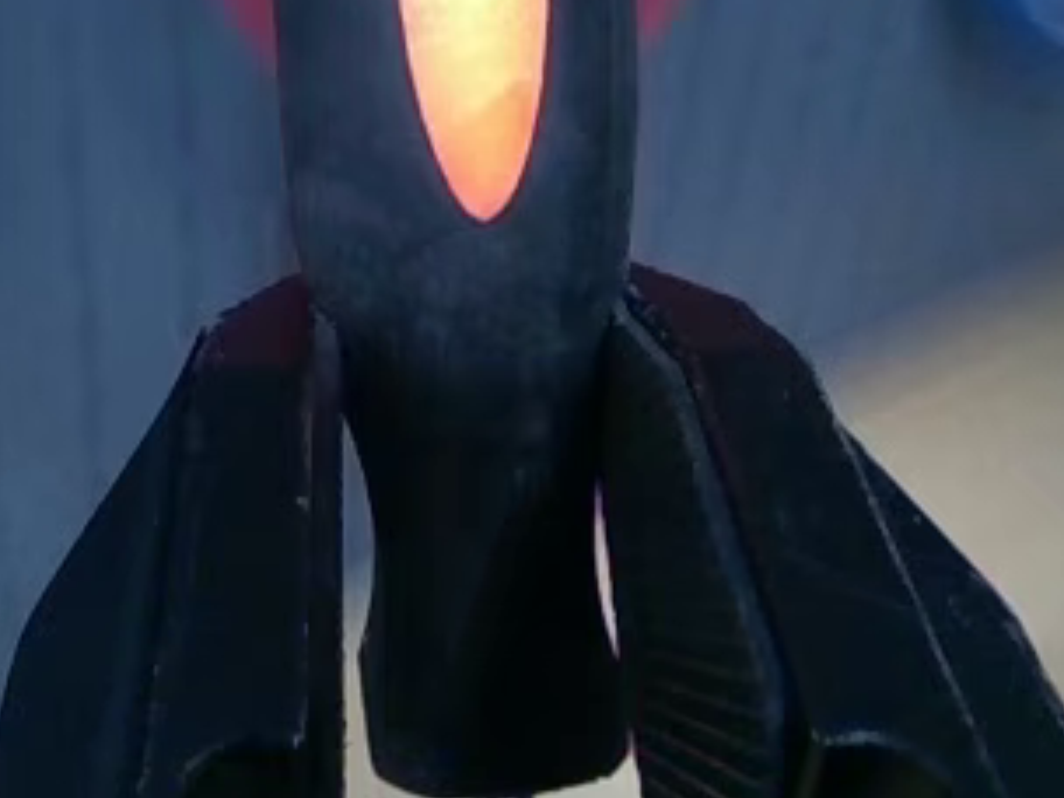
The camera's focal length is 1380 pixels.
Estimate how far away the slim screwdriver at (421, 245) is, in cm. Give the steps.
Physical size ~ 2.2 cm
Endpoints: (300, 254), (625, 231)
Size in the image = sqrt((625 - 300)**2 + (254 - 231)**2) = 326 px
Distance from the camera = focal length * physical size / size in the image = 1380 * 2.2 / 326 = 9.3 cm
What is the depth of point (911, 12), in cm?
42.3
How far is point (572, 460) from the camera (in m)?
0.092
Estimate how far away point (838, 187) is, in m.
0.456
